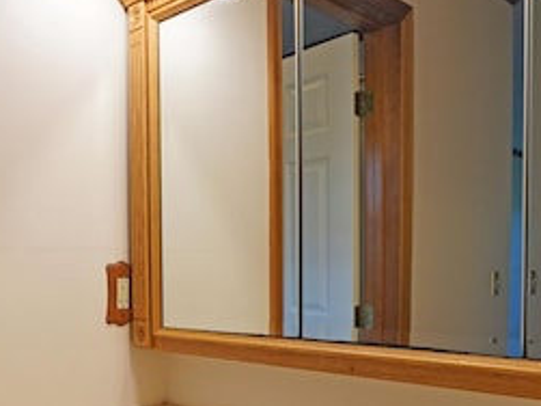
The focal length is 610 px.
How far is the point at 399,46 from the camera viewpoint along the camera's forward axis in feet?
3.66

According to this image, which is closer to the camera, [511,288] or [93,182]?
[511,288]

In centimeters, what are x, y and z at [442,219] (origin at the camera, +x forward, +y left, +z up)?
(103, -25, -3)

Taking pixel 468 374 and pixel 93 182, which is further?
pixel 93 182

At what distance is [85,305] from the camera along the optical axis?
47.0 inches

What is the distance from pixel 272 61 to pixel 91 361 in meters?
0.69

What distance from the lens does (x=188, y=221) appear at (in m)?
1.29

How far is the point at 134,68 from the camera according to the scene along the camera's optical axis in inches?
51.7

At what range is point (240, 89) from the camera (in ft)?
4.17

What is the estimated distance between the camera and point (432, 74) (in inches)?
41.9

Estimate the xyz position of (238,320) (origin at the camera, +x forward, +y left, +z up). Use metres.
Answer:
(1.19, 0.07, -0.23)

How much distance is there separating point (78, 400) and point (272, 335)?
16.4 inches

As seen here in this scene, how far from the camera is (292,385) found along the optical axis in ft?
3.88

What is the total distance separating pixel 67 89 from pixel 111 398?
0.65m

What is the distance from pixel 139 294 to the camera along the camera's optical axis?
1.27 meters

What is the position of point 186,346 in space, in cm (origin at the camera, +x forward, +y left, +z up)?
(121, 17, -29)

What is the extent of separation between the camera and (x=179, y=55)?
4.28ft

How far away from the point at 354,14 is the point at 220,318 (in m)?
0.59

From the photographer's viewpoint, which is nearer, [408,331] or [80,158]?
[408,331]

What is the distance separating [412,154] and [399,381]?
1.17 ft

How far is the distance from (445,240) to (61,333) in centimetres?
70
